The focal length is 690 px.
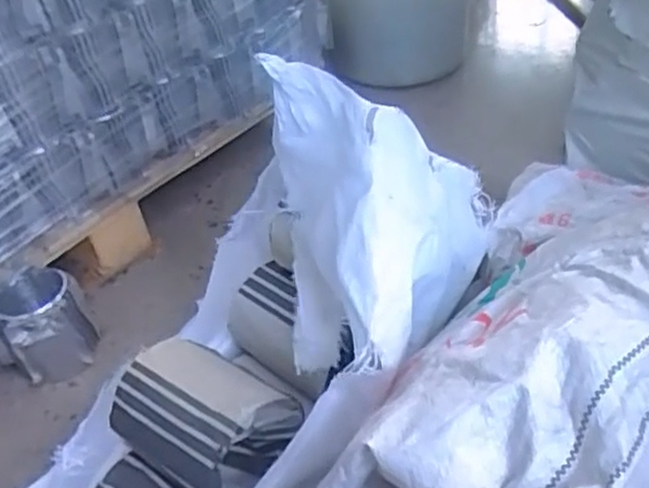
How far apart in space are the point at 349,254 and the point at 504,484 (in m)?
0.265

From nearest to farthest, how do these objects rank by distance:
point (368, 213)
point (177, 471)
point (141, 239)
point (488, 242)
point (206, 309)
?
point (368, 213)
point (177, 471)
point (488, 242)
point (206, 309)
point (141, 239)

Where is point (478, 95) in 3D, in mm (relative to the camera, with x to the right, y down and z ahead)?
(356, -342, 1549)

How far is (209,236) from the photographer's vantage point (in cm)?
124.7

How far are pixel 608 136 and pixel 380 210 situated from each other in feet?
1.953

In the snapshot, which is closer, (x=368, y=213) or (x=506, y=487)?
(x=506, y=487)

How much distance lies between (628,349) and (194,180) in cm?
99.5

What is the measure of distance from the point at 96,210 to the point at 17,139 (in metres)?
0.172

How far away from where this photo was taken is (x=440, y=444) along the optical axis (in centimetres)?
45.5

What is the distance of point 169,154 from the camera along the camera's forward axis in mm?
1187

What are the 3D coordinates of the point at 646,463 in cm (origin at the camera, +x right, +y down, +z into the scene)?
(19.9, 13.5, 42.5)

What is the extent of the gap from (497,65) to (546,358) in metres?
1.242

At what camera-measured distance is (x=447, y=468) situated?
450 mm

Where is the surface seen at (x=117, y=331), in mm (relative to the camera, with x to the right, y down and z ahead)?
(-332, 138, 1172)

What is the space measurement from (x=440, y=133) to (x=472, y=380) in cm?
118.3

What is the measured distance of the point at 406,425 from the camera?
474 millimetres

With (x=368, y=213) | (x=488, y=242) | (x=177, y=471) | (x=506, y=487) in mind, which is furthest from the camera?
(x=488, y=242)

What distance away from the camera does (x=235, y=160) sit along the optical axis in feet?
4.437

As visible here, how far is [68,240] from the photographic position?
3.601ft

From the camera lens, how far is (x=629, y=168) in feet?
3.497

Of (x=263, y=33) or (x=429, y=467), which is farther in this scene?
(x=263, y=33)

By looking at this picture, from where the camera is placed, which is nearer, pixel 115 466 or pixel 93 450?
pixel 115 466

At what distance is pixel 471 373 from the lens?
49.2 centimetres
